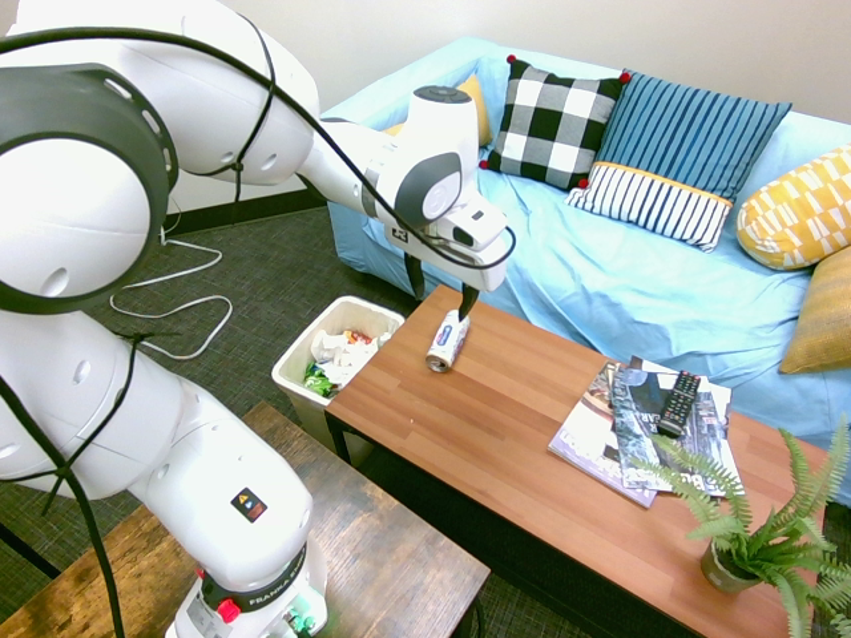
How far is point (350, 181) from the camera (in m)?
0.597
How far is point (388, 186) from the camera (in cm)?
57.2
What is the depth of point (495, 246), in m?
0.704
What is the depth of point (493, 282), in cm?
72.6
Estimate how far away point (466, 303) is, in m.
0.801
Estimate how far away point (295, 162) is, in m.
0.386
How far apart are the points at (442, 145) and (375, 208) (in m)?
0.101
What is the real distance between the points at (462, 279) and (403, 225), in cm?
20.2
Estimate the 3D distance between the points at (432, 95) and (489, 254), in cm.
20.9
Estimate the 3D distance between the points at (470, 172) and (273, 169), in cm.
33.1
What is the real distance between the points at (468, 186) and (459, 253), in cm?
9.9
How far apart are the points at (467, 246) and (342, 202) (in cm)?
17.4
